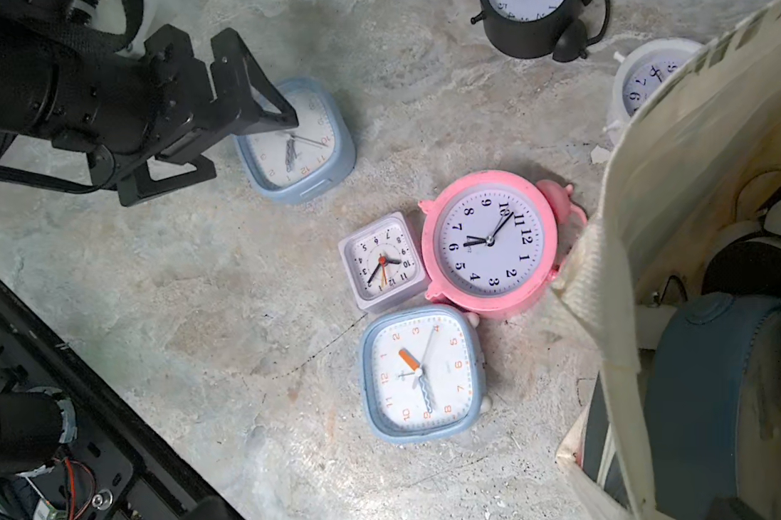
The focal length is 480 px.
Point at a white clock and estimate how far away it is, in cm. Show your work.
Location: (381, 260)
Endpoints: (369, 224), (397, 303)
Size in the image = sqrt((397 - 369)**2 + (303 - 224)**2) = 84 px
Real size ~ 6.8 cm
Distance = focal length * real size / size in the image = 480 * 6.8 / 84 = 38.9 cm
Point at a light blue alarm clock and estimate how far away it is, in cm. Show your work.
Location: (300, 161)
Endpoints: (243, 167), (342, 117)
Size in the image = sqrt((342 - 243)**2 + (167 - 117)**2) = 111 px
Real size ~ 9.9 cm
Distance = focal length * real size / size in the image = 480 * 9.9 / 111 = 42.8 cm
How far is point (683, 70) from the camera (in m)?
0.155
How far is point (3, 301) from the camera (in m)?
0.483
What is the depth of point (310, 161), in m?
0.427
